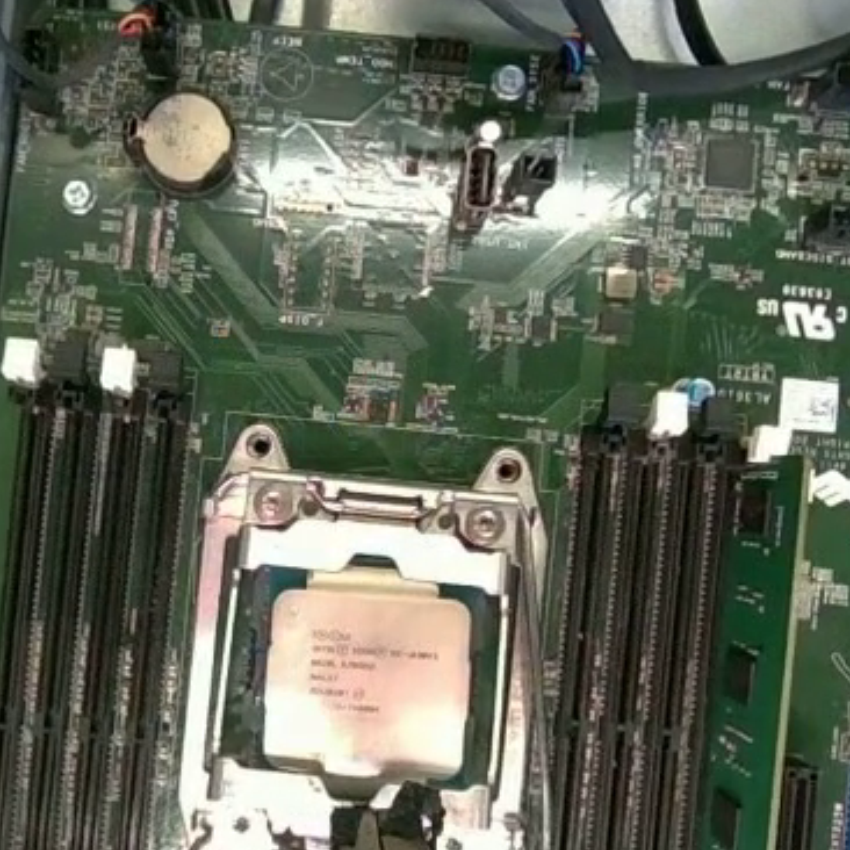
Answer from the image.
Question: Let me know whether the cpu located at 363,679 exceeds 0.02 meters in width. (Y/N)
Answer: Y

